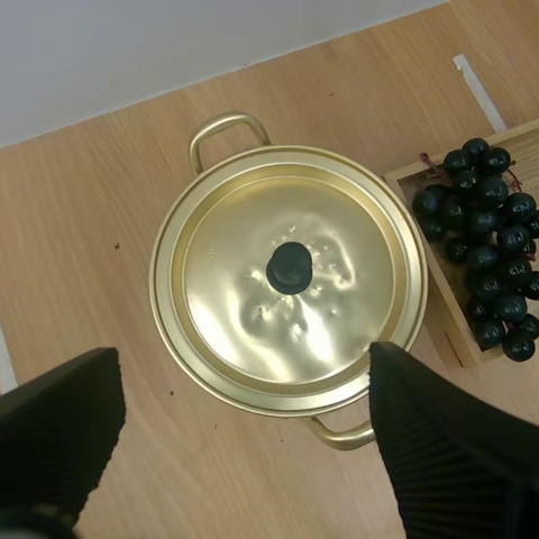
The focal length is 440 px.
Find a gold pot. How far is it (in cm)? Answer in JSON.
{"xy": [289, 264], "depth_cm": 24.4}
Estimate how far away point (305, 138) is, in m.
0.376
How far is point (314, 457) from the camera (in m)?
0.313
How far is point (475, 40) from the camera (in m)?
0.410
